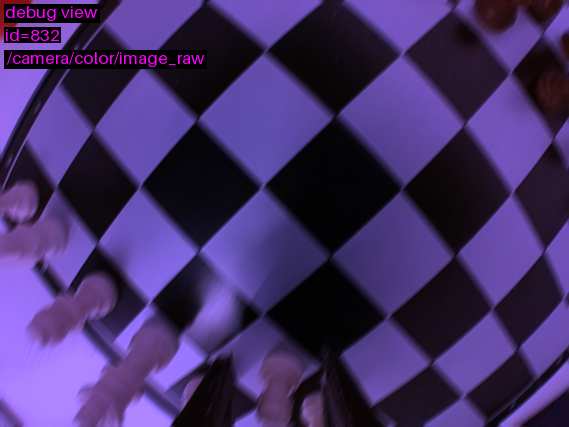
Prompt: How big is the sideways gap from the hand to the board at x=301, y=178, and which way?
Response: Right 0.8 centimetres

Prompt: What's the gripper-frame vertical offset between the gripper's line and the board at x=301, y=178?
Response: Up 5.6 centimetres

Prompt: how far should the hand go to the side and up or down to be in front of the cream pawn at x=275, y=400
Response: Left 0.0 centimetres / down 0.4 centimetres

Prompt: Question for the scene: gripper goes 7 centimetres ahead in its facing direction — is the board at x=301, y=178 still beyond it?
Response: No

